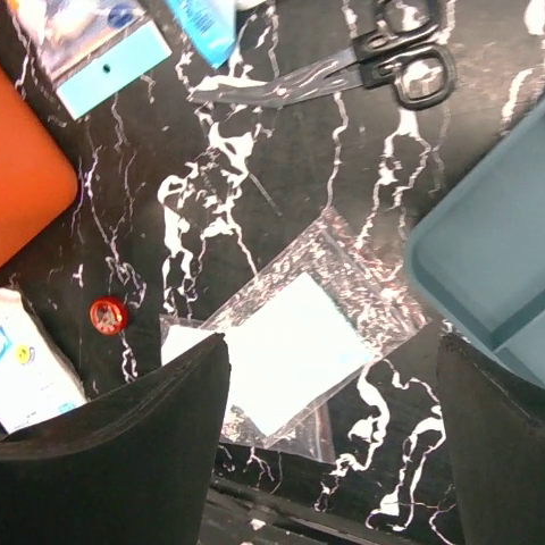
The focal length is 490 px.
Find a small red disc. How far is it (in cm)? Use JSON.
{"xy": [108, 309], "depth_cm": 33.5}
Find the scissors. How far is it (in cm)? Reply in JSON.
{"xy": [385, 50], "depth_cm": 25.2}
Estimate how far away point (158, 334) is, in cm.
34.2
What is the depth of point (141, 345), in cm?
34.8
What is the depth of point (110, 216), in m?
0.322
